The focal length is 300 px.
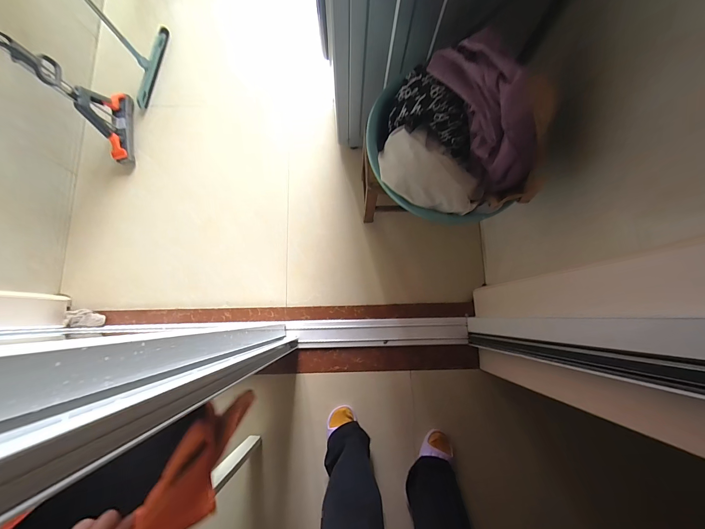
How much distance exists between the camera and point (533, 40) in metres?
0.73

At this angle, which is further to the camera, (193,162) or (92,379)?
(193,162)

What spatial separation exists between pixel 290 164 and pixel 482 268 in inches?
33.14

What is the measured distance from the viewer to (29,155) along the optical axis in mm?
1049

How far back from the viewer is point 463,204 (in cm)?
65.9

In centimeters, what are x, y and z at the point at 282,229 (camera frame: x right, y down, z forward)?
(-26.1, -13.2, 113.3)

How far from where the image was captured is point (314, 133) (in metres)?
1.25

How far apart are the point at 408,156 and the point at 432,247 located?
585mm

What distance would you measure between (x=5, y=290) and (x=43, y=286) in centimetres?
9.6

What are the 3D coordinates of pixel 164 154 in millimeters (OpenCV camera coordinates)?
(-738, -430, 1195)

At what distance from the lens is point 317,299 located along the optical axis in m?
1.08

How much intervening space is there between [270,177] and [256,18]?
1.31 m

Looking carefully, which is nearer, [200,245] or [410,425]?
[410,425]

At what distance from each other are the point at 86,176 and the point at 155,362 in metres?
1.25

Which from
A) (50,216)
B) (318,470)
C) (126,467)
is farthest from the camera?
(50,216)

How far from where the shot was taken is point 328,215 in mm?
1116

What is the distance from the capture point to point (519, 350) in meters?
0.75

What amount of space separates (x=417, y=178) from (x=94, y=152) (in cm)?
130.4

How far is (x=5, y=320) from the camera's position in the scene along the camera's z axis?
93.4 cm

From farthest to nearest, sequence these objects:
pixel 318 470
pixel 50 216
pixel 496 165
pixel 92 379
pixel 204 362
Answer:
pixel 50 216, pixel 318 470, pixel 496 165, pixel 204 362, pixel 92 379

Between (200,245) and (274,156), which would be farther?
(274,156)

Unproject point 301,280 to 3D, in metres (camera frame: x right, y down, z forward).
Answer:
(-0.183, 0.058, 1.087)

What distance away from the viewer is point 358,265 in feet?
3.61
